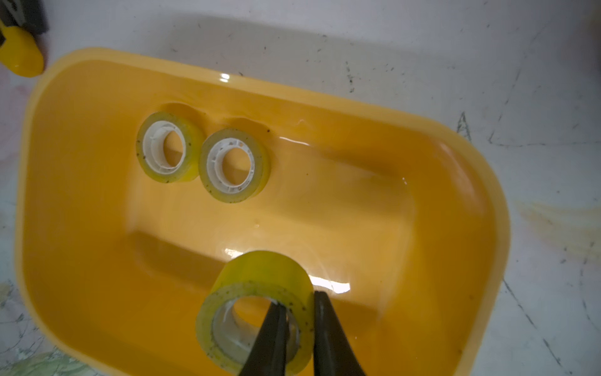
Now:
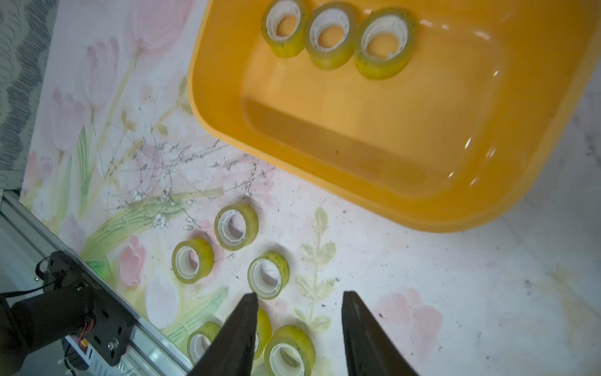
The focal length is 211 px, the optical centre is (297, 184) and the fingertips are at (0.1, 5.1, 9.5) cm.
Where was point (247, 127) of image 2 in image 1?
[144, 274]
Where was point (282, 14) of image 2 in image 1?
[164, 131]
